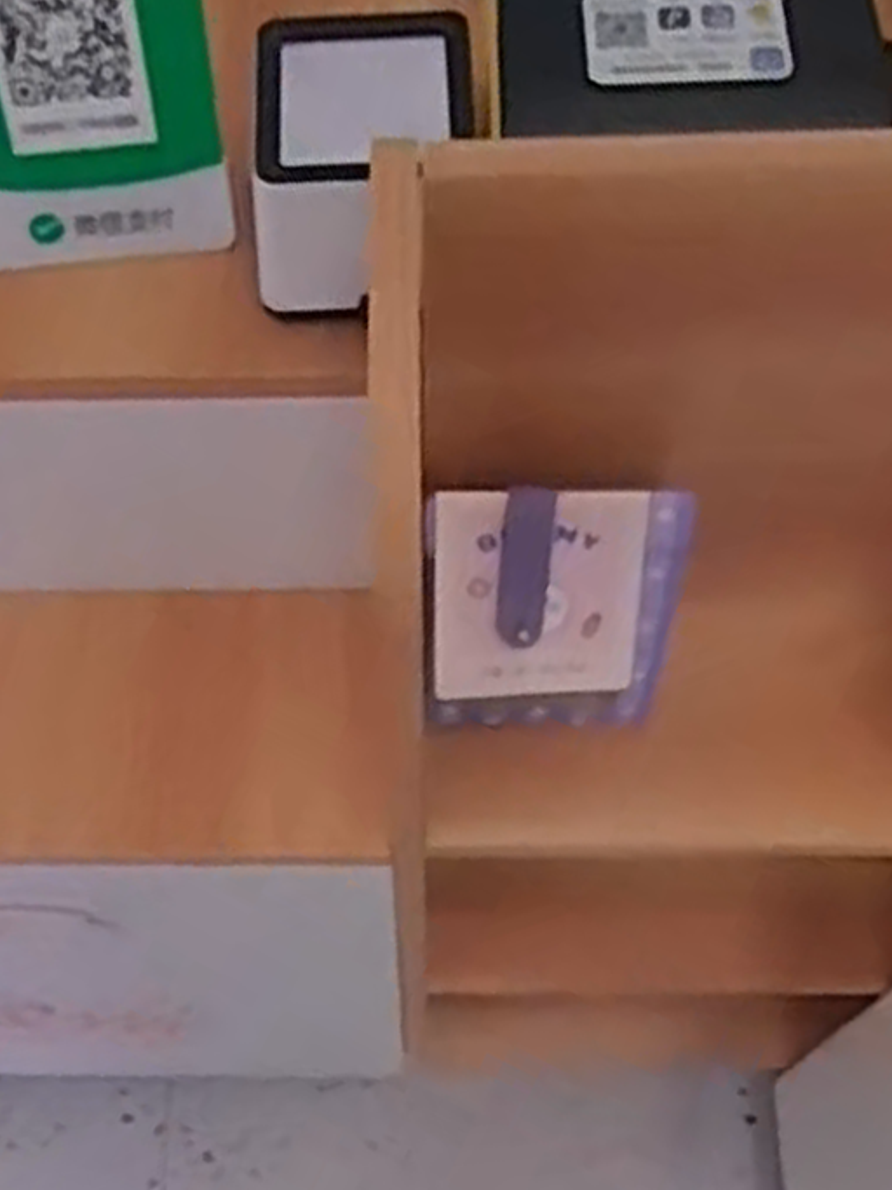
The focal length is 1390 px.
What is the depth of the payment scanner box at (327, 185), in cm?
57.7
